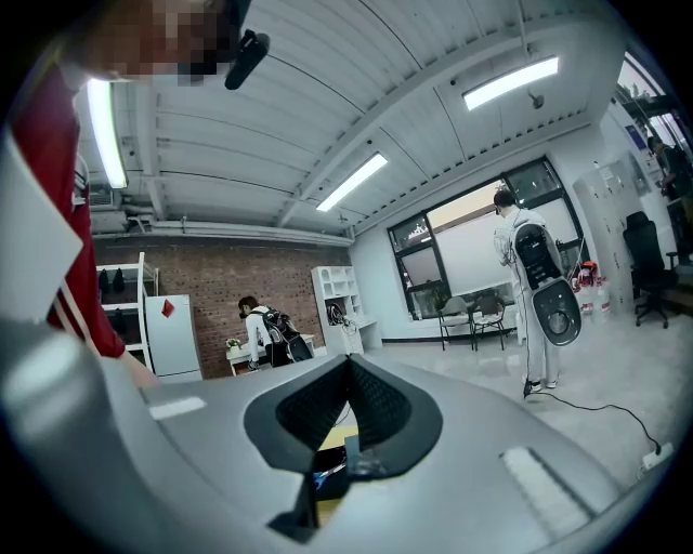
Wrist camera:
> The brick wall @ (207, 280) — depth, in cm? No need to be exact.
202 centimeters
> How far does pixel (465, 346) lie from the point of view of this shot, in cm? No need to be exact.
209 centimeters
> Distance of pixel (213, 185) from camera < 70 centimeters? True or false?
false
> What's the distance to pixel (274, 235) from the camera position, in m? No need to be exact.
2.65 meters
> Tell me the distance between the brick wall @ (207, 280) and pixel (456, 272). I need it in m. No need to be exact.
4.16 meters
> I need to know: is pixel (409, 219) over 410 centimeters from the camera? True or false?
false
